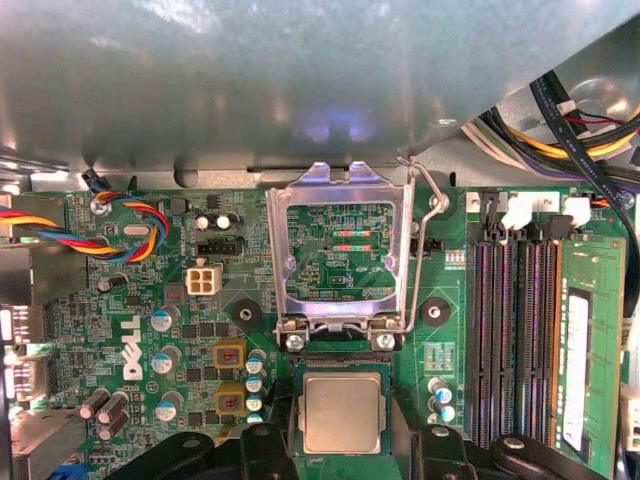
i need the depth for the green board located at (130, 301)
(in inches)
Looks like 6.2 in.
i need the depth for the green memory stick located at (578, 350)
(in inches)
Looks like 5.4 in.
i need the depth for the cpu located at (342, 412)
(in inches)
Looks like 5.8 in.
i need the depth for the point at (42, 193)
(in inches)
Looks like 6.1 in.
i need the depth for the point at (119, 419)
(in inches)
Looks like 6.1 in.
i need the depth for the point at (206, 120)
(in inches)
Looks like 3.3 in.
